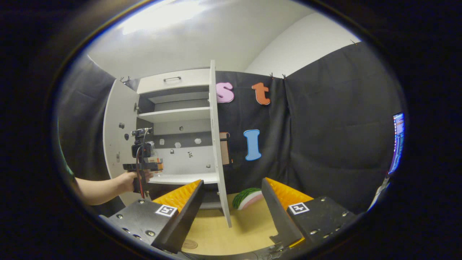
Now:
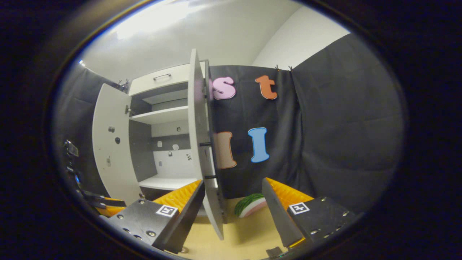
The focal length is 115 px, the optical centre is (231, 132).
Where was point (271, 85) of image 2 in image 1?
[265, 92]
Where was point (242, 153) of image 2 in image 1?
[238, 152]
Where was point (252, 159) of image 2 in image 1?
[247, 158]
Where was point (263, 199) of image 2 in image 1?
[259, 194]
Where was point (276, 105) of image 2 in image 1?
[269, 110]
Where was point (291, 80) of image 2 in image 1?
[283, 88]
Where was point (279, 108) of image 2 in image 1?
[272, 112]
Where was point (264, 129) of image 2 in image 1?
[257, 131]
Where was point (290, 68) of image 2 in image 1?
[283, 76]
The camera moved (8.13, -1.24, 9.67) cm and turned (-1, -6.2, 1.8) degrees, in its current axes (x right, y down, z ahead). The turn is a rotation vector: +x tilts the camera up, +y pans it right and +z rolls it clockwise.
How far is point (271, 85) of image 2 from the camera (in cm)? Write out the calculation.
In image 1: (265, 92)
Lens distortion: too large to triangulate
Depth by eye ≈ 90.0 cm
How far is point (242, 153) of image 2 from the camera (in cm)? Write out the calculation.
In image 1: (238, 152)
Lens distortion: small
With the camera's turn undone = (238, 152) rotated by (1, 6.2, -1.8) degrees = (251, 150)
Parallax in x = 251 - 242 = 9 px, too small to triangulate
Depth by eye ≈ 85.3 cm
